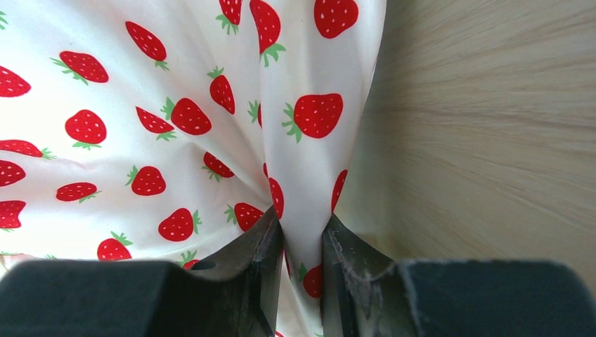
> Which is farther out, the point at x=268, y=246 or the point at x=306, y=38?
point at x=306, y=38
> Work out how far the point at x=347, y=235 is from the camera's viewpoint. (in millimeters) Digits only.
98
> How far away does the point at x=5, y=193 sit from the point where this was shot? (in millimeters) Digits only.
201
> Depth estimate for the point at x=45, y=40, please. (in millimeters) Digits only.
181
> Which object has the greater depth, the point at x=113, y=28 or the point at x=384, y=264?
point at x=113, y=28
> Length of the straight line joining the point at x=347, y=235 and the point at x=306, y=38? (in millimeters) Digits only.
75
